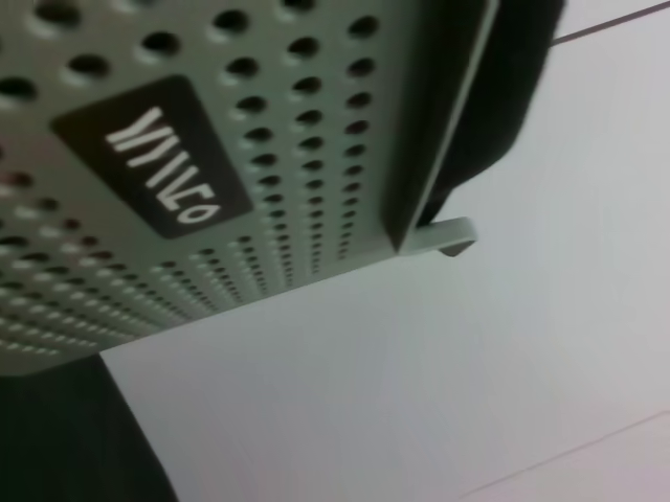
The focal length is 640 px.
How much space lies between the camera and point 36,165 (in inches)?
4.13

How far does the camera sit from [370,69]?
4.51 inches

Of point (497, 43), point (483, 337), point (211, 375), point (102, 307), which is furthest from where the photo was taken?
point (483, 337)

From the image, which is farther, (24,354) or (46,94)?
(24,354)

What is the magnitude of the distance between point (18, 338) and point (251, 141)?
0.360ft

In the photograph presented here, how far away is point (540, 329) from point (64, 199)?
0.492m

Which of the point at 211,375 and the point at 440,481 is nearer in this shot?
the point at 211,375

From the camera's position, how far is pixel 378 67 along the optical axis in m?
0.115

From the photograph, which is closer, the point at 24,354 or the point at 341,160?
the point at 341,160

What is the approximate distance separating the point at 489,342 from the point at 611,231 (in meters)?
0.137

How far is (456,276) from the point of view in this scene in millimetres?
505

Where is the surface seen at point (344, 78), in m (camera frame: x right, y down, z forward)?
(0.003, -0.031, 0.114)

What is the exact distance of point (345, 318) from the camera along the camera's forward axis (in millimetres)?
482

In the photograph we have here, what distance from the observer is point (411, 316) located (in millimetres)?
503

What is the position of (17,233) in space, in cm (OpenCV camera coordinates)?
(-5.9, -0.4, 12.3)

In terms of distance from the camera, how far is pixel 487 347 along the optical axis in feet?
1.755

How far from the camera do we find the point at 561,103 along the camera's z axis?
1.579 feet

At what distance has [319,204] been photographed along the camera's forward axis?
0.166m

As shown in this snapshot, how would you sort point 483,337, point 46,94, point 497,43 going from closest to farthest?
point 46,94
point 497,43
point 483,337

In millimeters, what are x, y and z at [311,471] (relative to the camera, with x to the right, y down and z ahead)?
(-13, 174, 514)

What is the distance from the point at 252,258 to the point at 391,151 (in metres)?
0.061

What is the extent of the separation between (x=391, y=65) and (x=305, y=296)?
35.6 cm

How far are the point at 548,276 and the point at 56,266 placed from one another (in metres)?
0.458
